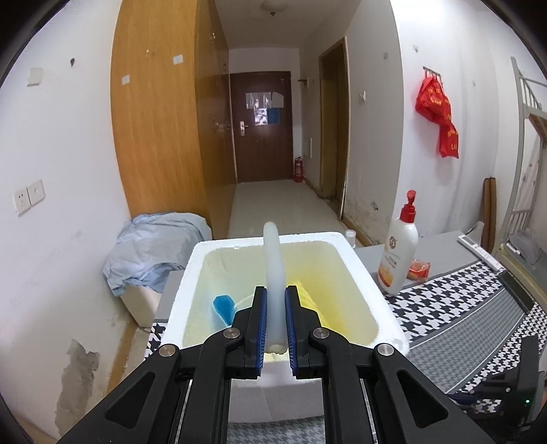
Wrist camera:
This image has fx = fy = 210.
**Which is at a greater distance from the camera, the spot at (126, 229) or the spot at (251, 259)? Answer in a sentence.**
The spot at (126, 229) is the more distant one.

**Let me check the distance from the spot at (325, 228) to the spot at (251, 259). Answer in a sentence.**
I get 200.7 cm.

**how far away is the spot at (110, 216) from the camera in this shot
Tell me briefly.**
97.6 cm or so.

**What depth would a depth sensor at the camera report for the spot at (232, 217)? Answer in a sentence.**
The camera is 247.5 cm from the spot at (232, 217).

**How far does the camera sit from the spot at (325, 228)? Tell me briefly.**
Roughly 216.9 cm from the viewpoint.

